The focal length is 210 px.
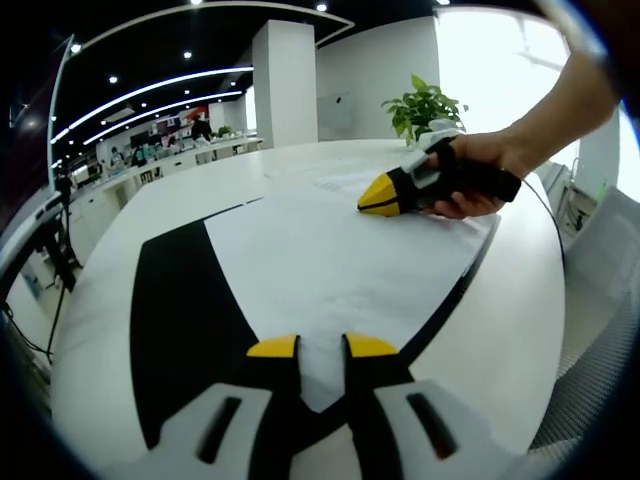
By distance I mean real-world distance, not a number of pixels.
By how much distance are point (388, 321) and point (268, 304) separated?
0.287ft

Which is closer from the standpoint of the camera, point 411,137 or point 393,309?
point 393,309

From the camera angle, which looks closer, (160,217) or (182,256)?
(182,256)

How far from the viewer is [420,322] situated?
126 mm

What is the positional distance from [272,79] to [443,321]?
3035mm

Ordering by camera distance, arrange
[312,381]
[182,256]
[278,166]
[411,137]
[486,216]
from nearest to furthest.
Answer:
[312,381] → [182,256] → [486,216] → [278,166] → [411,137]

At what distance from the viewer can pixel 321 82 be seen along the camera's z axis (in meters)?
3.112

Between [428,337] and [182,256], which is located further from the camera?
[182,256]

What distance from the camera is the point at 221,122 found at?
5.358 metres

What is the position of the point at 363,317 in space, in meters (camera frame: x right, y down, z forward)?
(0.028, 0.053, 0.134)

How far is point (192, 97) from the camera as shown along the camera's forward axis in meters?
4.451

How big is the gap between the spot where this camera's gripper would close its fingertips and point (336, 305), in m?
0.033

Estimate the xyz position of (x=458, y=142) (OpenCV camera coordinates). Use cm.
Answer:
(15.6, -11.1, 18.5)

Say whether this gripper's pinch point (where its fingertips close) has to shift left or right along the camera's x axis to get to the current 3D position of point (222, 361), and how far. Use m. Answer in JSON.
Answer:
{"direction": "left", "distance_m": 0.067}

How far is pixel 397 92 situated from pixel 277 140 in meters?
1.793

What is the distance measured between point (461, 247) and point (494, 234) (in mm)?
103

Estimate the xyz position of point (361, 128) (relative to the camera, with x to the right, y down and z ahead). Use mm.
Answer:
(610, -1719, 2900)

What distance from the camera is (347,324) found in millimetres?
131

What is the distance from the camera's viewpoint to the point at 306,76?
7.690 ft

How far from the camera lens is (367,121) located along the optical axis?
2762mm

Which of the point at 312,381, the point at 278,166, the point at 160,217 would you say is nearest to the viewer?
the point at 312,381

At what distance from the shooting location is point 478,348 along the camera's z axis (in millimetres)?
100

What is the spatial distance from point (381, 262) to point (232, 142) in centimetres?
271.0

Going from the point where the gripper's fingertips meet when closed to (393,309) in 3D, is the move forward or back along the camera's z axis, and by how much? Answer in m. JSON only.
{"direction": "forward", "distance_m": 0.022}

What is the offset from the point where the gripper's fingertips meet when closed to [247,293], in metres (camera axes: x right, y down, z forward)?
(-0.064, -0.015, 0.044)

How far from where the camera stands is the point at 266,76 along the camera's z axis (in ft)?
7.013

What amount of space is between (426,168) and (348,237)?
0.395ft
